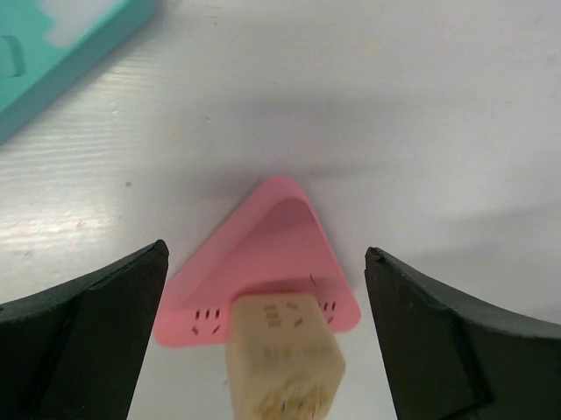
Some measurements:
What distance along the pointing axis separates the jaws from the pink socket block (mm)? Tell me briefly.
Around 34 millimetres forward.
Is the fingertip distance to the beige cube adapter shorter than 40 millimetres? True or false?
false
